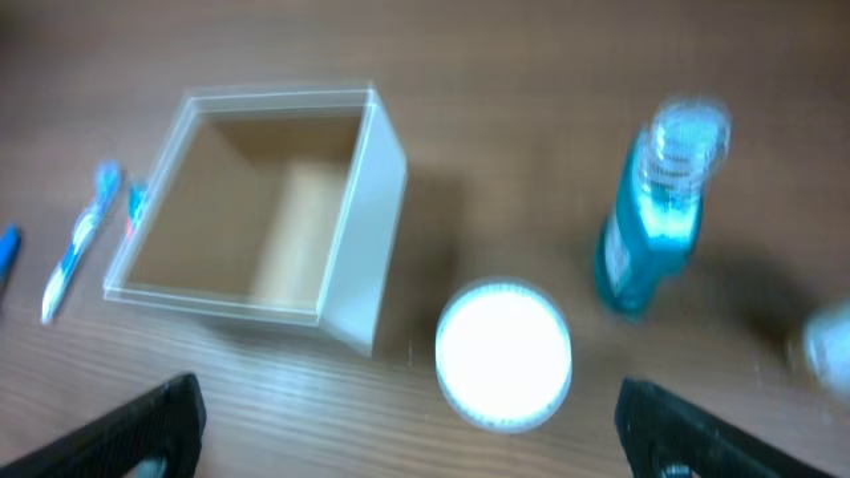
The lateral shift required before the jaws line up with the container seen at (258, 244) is 17 centimeters to the left.
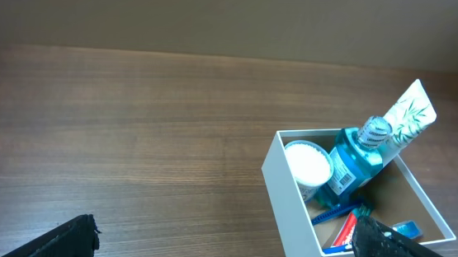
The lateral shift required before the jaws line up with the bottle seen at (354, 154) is 18 centimeters to the right.
